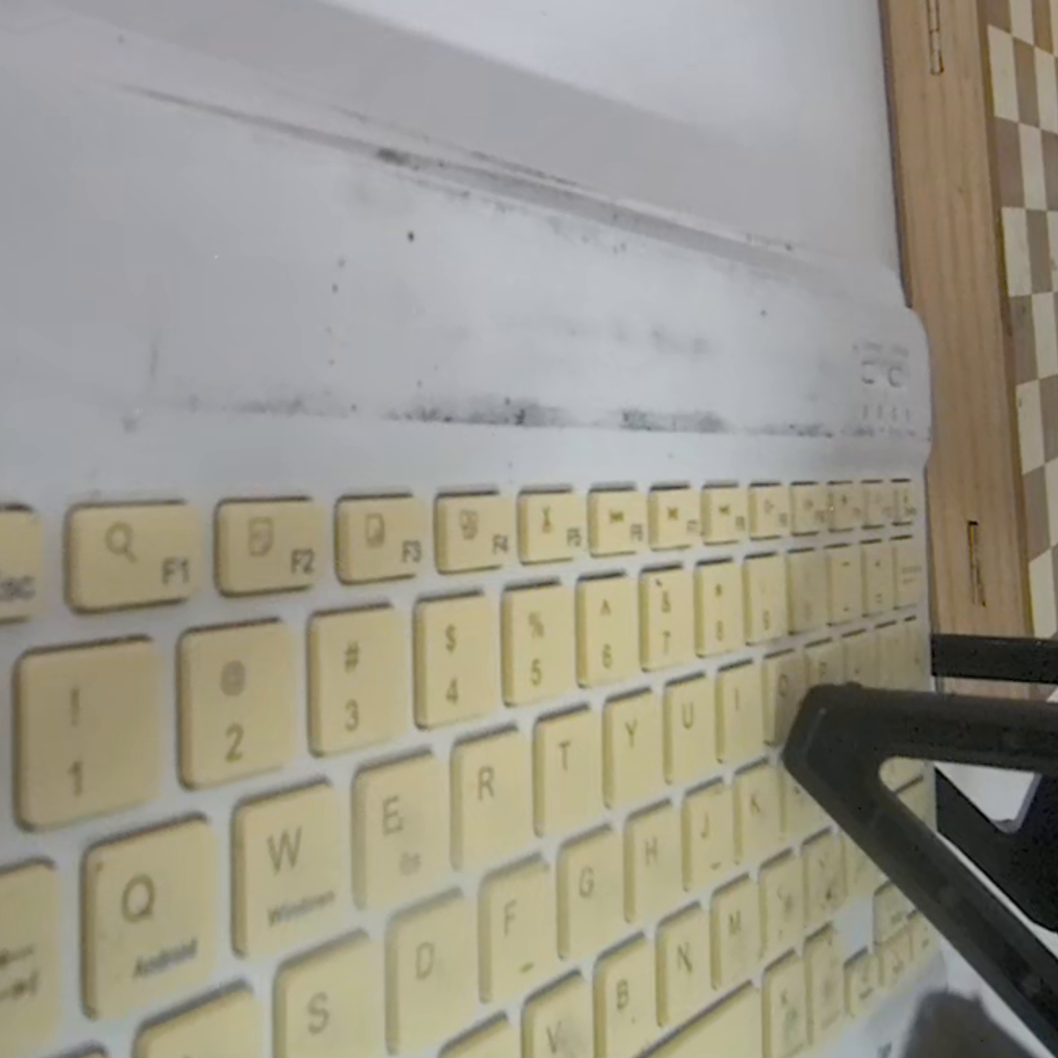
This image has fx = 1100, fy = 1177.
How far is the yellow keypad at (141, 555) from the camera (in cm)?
10.5
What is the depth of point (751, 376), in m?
0.177
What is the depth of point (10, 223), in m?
0.094
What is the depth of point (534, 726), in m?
0.137
